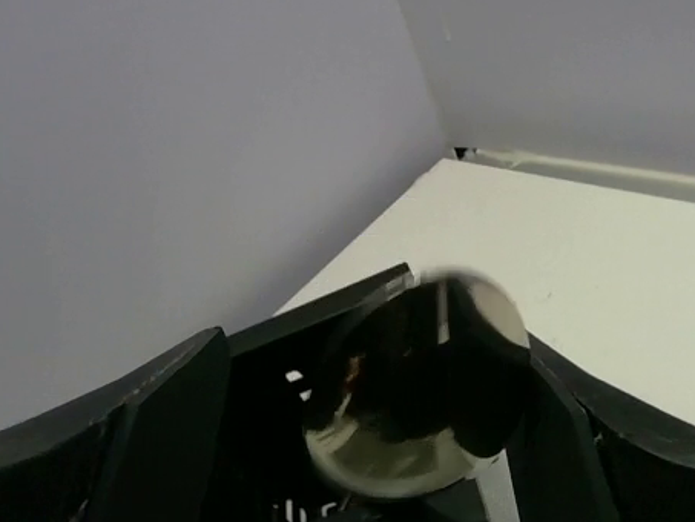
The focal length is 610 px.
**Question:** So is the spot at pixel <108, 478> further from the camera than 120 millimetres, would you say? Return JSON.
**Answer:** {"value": false}

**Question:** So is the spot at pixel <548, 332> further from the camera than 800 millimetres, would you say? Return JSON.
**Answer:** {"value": false}

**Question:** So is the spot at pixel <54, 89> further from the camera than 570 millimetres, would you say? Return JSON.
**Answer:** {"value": false}

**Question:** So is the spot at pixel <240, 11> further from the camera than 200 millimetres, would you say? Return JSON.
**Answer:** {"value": true}

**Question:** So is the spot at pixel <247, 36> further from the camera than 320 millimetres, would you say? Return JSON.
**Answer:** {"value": true}

